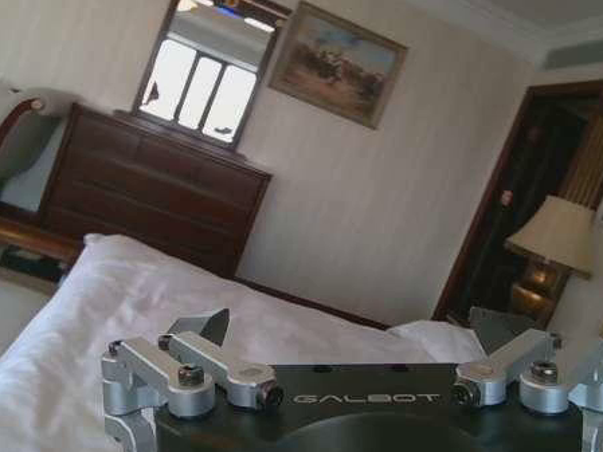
1. Using depth, how far is the dark dresser at pixel x=147, y=191 from the framed painting at pixel x=336, y=62 in feet? Leave out the unit.
4.8
2. I want to know how far the framed painting at pixel x=336, y=62 is from the camera. Give it in feet. Leave out the unit.
11.2
3. How far does the lamp at pixel x=555, y=238 lie from the point of view of this shot in feet? Leave out the unit.
8.0
